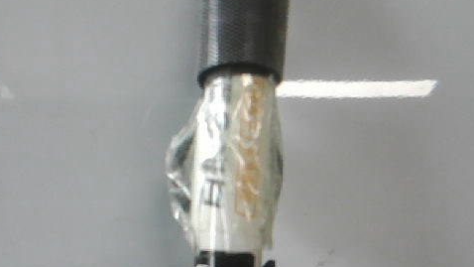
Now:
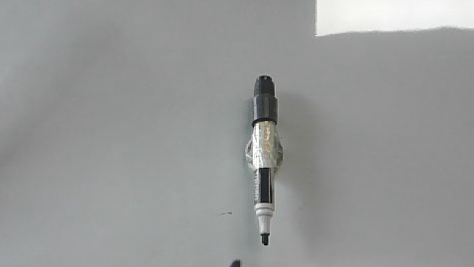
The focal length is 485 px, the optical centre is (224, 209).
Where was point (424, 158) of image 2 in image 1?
out of view
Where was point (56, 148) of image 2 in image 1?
out of view
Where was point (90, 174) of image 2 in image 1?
out of view
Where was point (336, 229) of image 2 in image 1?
out of view
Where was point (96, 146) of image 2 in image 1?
out of view
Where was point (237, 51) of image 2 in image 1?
out of view
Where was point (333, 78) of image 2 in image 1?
out of view
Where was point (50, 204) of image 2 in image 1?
out of view
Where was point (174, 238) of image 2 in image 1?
out of view
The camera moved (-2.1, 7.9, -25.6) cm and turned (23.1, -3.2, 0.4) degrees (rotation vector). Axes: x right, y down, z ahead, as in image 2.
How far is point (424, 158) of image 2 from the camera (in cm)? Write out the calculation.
In image 1: out of view, so can't triangulate
Estimated depth ≈ 38.7 cm
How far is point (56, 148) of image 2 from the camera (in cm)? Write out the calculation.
In image 1: out of view, so can't triangulate
Estimated depth ≈ 40.8 cm
